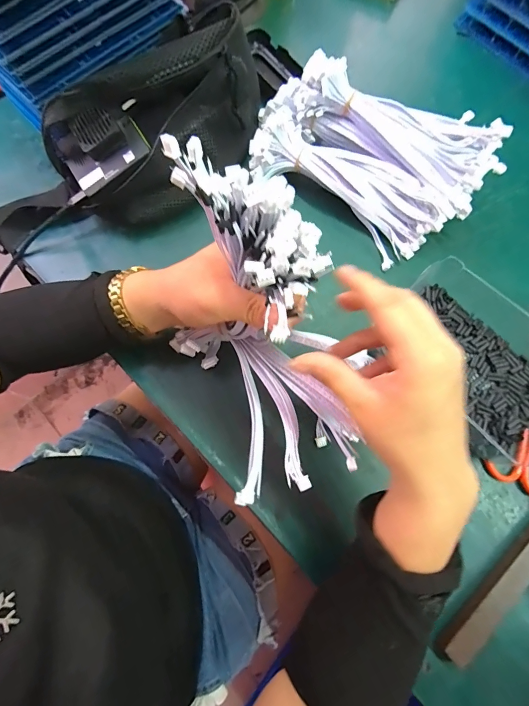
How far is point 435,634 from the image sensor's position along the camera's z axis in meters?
0.30

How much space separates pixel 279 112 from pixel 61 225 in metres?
0.27

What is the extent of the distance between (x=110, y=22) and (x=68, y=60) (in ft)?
0.18

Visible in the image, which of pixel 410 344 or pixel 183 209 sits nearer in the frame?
pixel 410 344

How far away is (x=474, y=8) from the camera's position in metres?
0.49

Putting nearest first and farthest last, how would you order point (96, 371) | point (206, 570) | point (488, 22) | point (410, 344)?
point (410, 344) < point (206, 570) < point (488, 22) < point (96, 371)

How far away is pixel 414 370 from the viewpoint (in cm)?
18.9

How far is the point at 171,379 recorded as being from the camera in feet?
1.15

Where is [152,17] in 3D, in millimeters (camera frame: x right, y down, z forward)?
(-114, -339, 353)

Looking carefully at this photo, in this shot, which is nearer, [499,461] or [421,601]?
[421,601]

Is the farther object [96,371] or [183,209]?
[96,371]

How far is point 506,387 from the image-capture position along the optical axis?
347 millimetres

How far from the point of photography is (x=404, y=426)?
0.637ft

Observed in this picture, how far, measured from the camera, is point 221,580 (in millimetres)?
415

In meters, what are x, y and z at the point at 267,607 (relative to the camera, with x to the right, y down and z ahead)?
(0.004, 0.328, 0.451)

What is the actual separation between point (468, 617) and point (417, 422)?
226 millimetres

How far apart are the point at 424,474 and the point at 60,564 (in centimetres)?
21.9

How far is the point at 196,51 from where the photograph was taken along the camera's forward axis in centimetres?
32.5

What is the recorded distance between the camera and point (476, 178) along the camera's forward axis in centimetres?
36.1

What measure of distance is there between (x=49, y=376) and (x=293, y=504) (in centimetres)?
112.9

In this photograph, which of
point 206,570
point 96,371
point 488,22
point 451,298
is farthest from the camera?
point 96,371

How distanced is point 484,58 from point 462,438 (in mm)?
563

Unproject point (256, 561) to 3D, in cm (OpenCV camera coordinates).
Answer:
(-1.0, 25.8, 43.3)
